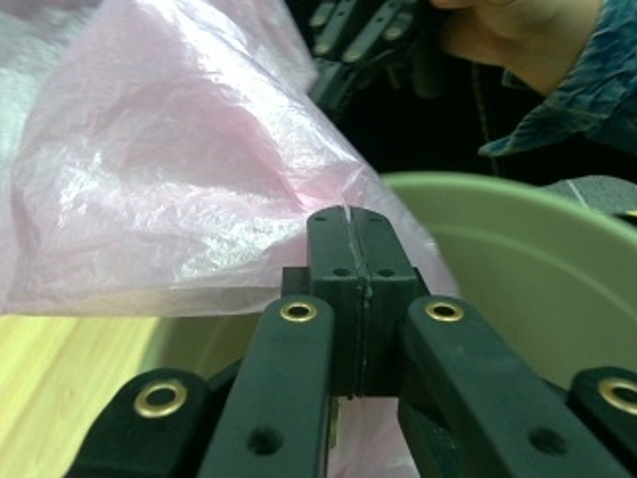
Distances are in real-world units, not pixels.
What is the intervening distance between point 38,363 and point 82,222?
32.6cm

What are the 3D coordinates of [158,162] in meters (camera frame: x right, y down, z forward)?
(-0.067, -0.032, 0.180)

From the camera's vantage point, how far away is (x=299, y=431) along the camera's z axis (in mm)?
52

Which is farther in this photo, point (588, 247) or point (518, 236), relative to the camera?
point (518, 236)

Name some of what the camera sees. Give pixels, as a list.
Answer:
- film [148, 200]

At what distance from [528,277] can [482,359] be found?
0.184 m

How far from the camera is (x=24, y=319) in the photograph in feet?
1.525

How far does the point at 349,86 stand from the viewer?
0.751ft

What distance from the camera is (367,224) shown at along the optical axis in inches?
4.76

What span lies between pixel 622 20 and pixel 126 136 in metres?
0.294

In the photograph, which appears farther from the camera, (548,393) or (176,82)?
(176,82)

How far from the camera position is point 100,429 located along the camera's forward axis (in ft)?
0.173

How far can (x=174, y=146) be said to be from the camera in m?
0.178

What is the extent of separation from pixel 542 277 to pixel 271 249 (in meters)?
0.148

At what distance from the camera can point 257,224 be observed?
161mm

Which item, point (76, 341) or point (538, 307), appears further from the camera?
point (76, 341)

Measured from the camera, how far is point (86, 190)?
180mm

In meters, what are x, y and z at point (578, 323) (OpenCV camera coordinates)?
(0.127, 0.042, 0.213)
